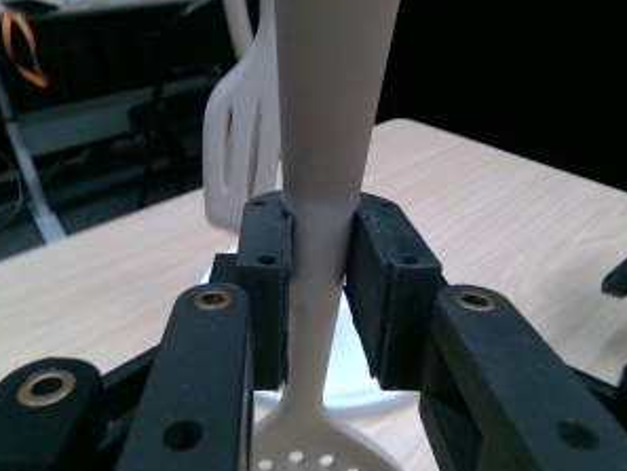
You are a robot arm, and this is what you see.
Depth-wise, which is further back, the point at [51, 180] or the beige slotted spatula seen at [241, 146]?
The point at [51, 180].
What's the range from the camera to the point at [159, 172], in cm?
About 185.1 cm.
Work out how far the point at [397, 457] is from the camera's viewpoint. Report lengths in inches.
About 11.0 in.
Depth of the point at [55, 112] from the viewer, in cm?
About 150.3 cm.
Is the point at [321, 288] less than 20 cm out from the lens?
Yes.
